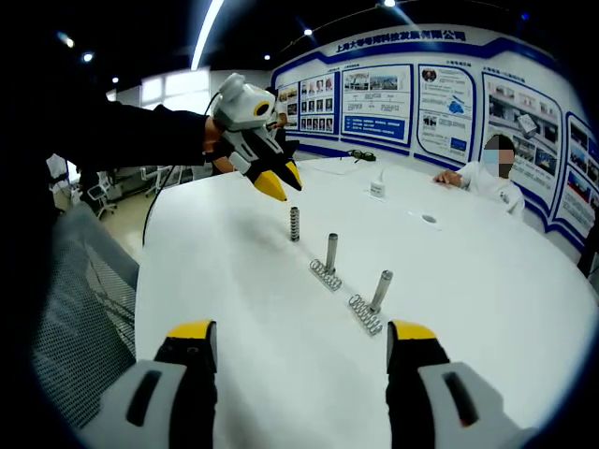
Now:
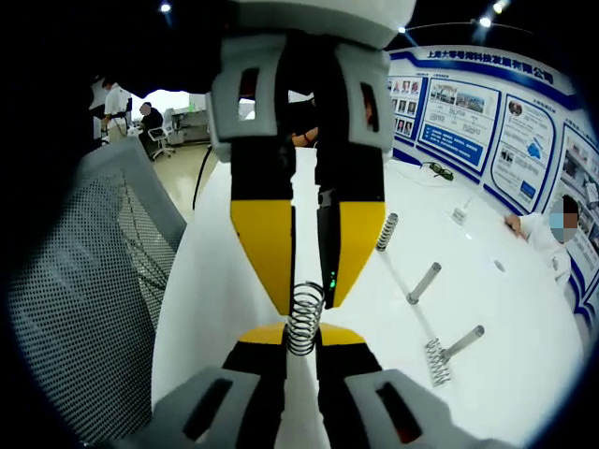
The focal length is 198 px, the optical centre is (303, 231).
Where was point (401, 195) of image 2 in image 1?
[316, 188]
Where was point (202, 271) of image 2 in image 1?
[158, 295]
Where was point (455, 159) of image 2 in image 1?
[380, 140]
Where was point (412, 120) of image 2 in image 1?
[331, 115]
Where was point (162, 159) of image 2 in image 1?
[106, 217]
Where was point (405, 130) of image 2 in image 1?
[327, 127]
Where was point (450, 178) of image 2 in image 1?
[372, 158]
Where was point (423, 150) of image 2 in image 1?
[348, 140]
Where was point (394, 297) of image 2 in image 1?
[311, 273]
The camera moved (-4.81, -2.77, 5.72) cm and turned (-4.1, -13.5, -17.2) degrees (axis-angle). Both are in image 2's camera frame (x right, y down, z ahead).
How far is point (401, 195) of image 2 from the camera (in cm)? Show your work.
In image 1: (316, 188)
Lens distortion: too large to triangulate
Depth by eye ≈ 46.6 cm
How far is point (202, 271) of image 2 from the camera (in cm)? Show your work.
In image 1: (158, 295)
Lens distortion: too large to triangulate
Depth by eye ≈ 19.5 cm
